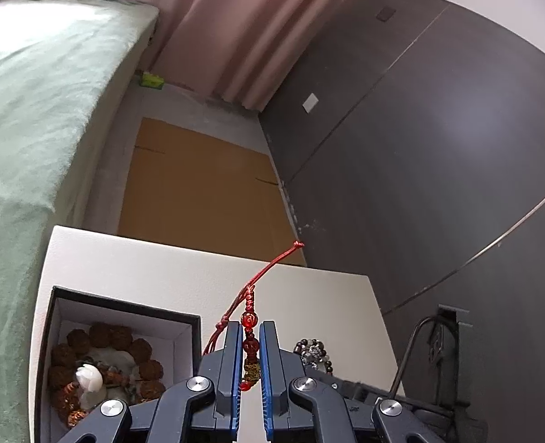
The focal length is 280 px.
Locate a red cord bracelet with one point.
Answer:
(249, 357)

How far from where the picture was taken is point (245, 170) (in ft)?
4.058

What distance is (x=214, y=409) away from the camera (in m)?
0.066

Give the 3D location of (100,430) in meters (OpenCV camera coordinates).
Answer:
(-0.042, 0.050, 0.044)

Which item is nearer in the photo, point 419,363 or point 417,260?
point 419,363

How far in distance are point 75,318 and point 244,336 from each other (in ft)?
0.459

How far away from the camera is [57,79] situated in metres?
0.329

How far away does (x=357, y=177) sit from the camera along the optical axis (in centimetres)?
95.4

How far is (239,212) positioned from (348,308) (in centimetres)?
73.7

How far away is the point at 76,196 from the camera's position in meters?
0.363

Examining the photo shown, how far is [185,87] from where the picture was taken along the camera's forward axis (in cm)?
138.6

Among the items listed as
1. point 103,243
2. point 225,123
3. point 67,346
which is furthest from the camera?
point 225,123

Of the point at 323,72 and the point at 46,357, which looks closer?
the point at 46,357

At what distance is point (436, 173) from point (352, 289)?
1.746ft

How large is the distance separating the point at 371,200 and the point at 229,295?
73.3cm

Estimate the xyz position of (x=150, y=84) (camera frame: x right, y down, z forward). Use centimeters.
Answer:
(-62.7, -76.0, 127.1)

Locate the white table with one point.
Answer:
(164,267)

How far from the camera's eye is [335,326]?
1.076 feet

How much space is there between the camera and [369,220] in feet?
2.864
